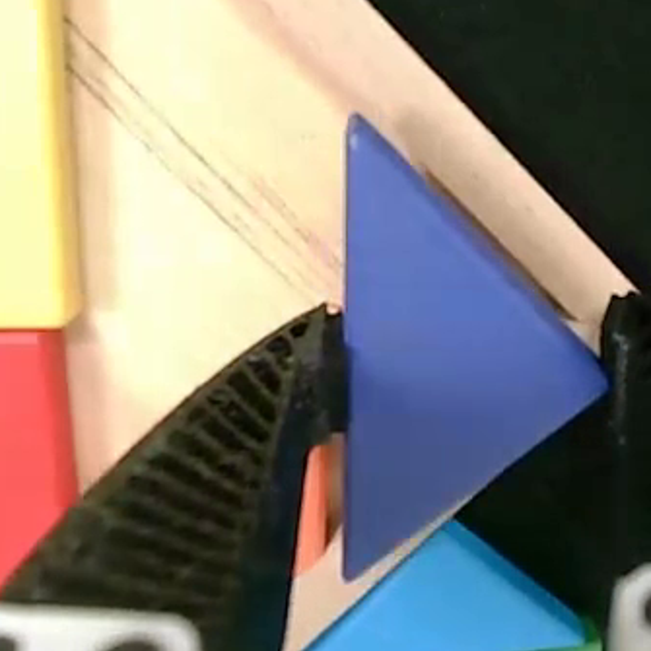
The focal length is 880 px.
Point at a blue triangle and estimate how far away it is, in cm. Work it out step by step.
Location: (469, 372)
Edges: (346, 347), (585, 347)
Size in the image = 585 - 346 = 239 px
Real size ≈ 3.3 cm
Depth = focal length * real size / size in the image = 880 * 3.3 / 239 = 12.2 cm
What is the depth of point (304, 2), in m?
0.118
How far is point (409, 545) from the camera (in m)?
0.140
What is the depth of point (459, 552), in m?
0.141
